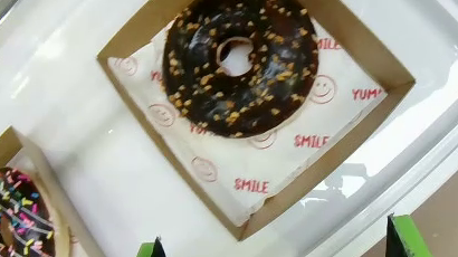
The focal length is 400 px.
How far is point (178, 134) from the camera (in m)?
0.232
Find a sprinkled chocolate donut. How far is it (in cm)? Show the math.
Pixel: (244, 105)
Edges: (163, 59), (317, 59)
Span in pixels = 317 - 163 = 154 px
Actual span ≈ 8.8 cm
Depth = focal length × actual span / span in pixels = 400 × 8.8 / 154 = 22.9 cm
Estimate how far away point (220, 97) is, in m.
0.215
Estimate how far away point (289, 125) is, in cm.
22.7
